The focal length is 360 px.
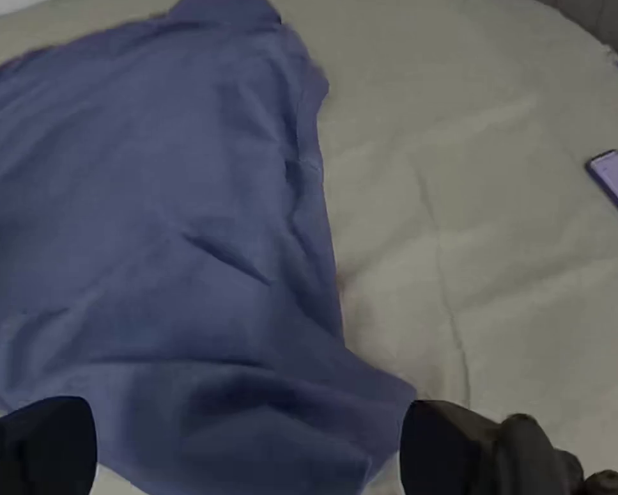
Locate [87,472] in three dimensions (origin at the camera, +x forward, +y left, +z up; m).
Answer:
(0.082, 0.063, -0.069)

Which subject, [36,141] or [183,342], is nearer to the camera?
[183,342]

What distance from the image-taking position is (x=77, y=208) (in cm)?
22.0

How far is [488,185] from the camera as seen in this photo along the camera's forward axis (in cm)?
26.1

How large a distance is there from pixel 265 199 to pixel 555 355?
0.678 feet

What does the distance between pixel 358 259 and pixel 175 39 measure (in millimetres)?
345

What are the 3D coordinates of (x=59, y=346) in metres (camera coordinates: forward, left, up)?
(0.157, 0.130, -0.054)

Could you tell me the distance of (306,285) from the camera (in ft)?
0.648

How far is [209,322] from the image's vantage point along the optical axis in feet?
0.579

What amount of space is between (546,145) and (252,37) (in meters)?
0.328

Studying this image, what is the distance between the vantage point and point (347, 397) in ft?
0.530

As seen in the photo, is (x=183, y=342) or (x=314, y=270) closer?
(x=183, y=342)

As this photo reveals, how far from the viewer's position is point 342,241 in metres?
0.222

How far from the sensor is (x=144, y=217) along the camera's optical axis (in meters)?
0.217

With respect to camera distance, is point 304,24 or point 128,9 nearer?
point 304,24

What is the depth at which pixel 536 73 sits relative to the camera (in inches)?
15.10

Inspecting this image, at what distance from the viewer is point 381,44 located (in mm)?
400

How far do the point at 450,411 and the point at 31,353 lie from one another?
20.3 cm

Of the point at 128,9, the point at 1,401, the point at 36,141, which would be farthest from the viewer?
the point at 128,9

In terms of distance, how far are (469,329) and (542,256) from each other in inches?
3.54

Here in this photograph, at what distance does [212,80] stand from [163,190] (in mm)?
143

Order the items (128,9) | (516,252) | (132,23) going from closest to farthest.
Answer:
(516,252), (132,23), (128,9)

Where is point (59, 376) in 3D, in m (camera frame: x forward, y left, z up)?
(0.165, 0.139, -0.076)
